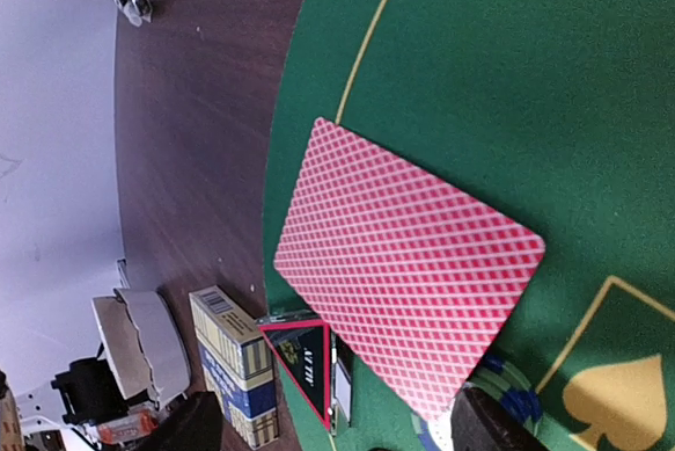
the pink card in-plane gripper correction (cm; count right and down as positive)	2.2, -2.7
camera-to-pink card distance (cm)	10.5
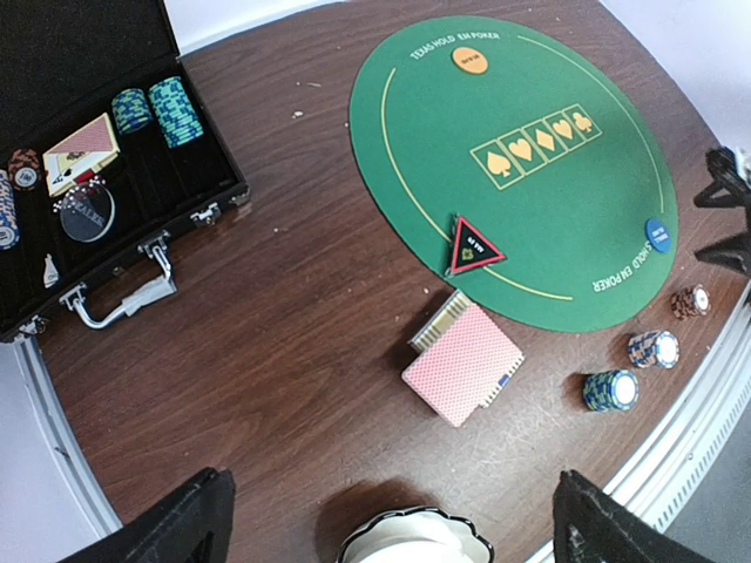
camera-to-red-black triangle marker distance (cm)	37.4
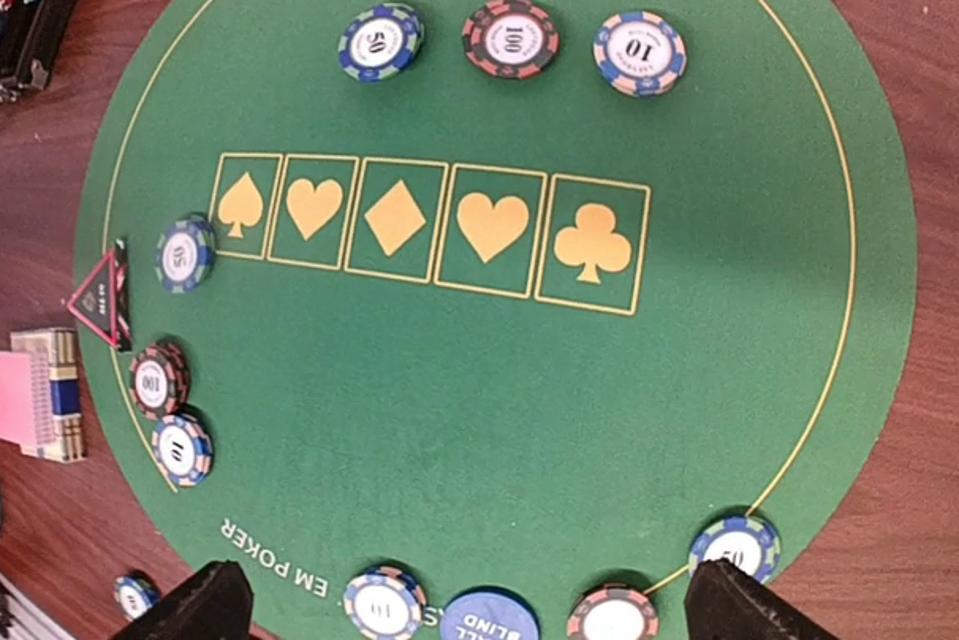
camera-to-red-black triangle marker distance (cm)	28.1
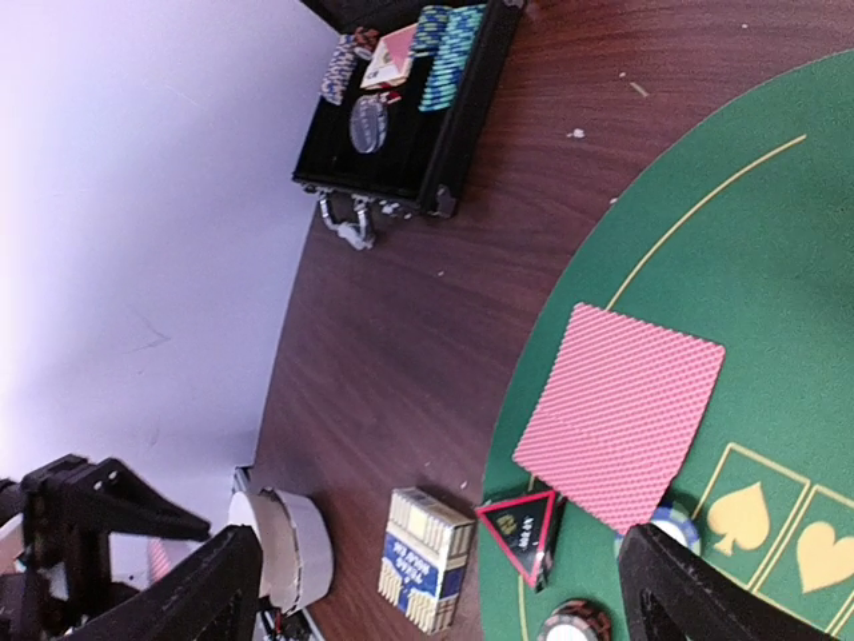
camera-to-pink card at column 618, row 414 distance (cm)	20.6
